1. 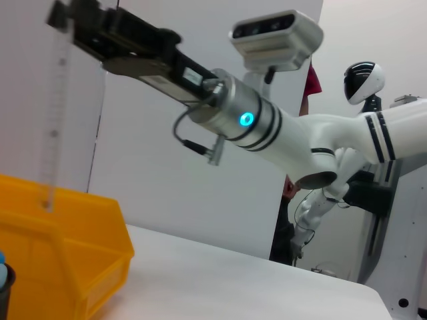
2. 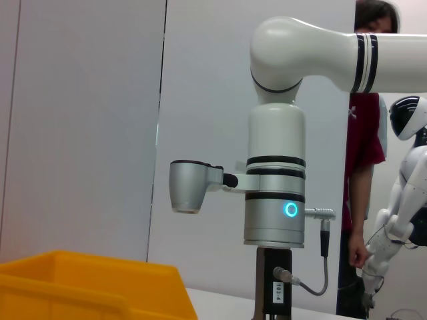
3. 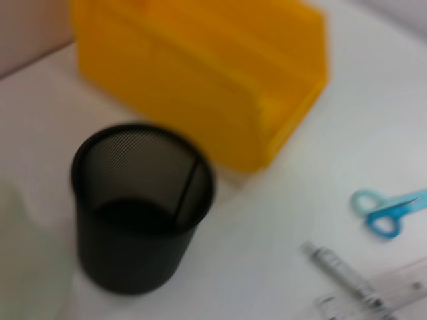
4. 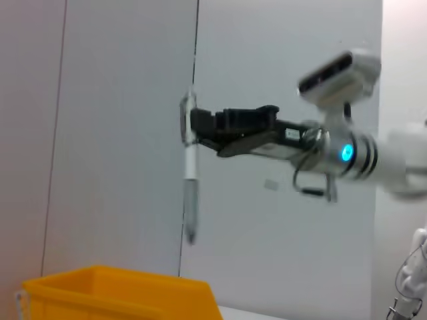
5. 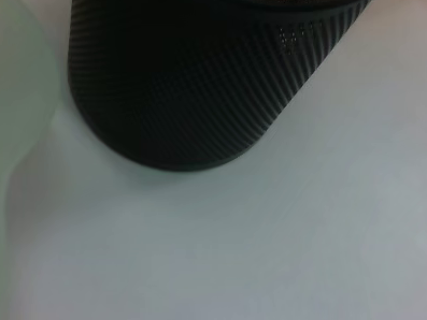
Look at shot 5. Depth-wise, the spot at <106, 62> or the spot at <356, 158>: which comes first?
The spot at <106, 62>
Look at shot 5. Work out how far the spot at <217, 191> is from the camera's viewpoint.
~23.3cm
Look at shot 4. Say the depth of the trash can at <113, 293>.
~59.1cm
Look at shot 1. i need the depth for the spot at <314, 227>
~194.3cm
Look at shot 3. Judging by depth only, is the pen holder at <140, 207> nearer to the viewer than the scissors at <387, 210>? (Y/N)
Y
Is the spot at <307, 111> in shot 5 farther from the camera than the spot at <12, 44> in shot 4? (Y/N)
N
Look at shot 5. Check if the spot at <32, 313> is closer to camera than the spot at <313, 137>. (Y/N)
Y
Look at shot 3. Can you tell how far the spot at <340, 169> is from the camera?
~42.7cm
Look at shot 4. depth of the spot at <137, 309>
~43.0cm
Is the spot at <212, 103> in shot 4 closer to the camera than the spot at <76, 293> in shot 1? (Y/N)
N
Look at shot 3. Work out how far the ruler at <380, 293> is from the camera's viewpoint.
~34.7cm
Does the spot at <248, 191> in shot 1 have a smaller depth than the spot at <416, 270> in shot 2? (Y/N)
Y
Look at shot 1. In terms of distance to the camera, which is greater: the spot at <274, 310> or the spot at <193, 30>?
The spot at <193, 30>
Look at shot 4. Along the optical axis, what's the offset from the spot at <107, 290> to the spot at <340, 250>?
~21.9cm
